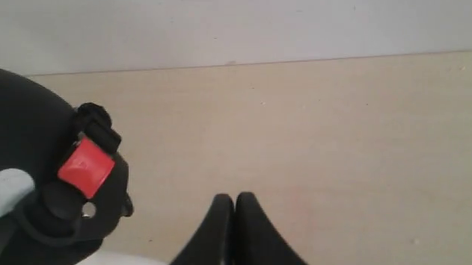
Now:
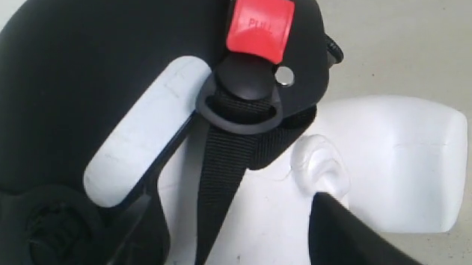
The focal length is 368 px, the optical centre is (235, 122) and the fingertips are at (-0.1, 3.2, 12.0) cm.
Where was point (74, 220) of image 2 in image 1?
out of view
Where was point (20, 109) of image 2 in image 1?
out of view
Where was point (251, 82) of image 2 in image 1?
[65, 205]
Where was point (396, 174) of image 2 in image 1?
out of view
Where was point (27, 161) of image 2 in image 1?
out of view
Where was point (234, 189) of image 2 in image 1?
out of view
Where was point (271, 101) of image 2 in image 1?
[73, 224]
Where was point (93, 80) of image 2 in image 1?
out of view
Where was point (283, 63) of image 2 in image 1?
[92, 200]
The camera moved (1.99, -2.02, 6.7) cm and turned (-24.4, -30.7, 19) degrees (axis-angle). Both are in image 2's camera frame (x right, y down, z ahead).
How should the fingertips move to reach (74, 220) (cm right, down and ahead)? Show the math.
Match in image 1: out of view, so can't triangulate
Depth by eye: about 13.8 cm
Right of the camera = (x - centre x) * depth / focal length = (74 - 235) * 13.8 / 368 = -6.0 cm
Down from the camera = (y - centre y) * depth / focal length = (220 - 122) * 13.8 / 368 = 3.7 cm
Offset = (right, down, depth) - fingertips = (-6.0, 3.7, 13.8) - (-0.1, 3.2, 12.0) = (-5.9, 0.5, 1.8) cm
If I closed now, would that point be between the fingertips? no
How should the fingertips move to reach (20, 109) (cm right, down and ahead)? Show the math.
Match in image 1: out of view, so can't triangulate
Depth by eye: about 15.8 cm
Right of the camera = (x - centre x) * depth / focal length = (20 - 235) * 15.8 / 368 = -9.2 cm
Down from the camera = (y - centre y) * depth / focal length = (109 - 122) * 15.8 / 368 = -0.6 cm
Offset = (right, down, depth) - fingertips = (-9.2, -0.6, 15.8) - (-0.1, 3.2, 12.0) = (-9.1, -3.8, 3.8) cm
If I closed now, would that point be between the fingertips? no
